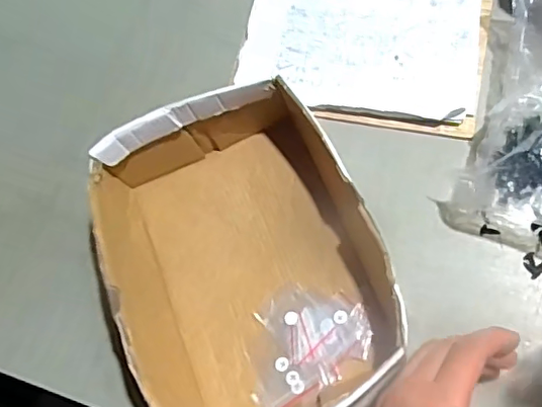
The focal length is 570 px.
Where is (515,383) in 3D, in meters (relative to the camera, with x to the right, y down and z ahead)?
(0.182, 0.134, 0.395)

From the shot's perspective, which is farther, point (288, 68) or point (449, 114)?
point (288, 68)

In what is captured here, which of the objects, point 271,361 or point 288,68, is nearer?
point 271,361

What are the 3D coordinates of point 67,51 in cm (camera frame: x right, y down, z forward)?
(-17.9, -14.0, 56.5)

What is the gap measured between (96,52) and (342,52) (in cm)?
22.8

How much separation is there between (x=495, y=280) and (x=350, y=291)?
116 mm

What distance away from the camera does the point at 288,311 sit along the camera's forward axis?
17.57 inches

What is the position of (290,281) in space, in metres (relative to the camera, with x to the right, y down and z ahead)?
(0.019, 0.062, 0.453)

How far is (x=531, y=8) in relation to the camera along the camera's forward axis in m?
0.440

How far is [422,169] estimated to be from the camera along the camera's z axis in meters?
0.460

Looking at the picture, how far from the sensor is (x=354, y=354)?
0.419m

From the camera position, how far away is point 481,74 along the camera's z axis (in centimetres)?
47.6

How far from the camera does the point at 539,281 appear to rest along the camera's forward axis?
1.355ft

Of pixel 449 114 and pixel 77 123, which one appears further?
pixel 77 123

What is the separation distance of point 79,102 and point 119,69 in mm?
49

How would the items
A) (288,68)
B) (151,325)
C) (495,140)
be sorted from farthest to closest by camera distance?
(288,68) > (151,325) > (495,140)

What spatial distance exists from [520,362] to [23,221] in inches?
16.73

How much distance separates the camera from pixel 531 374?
1.295 feet

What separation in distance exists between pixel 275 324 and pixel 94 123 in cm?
24.4

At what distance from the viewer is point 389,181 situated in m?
0.458

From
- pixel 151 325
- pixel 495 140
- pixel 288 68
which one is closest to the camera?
pixel 495 140

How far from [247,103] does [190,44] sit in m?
0.134

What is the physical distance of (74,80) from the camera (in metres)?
0.553
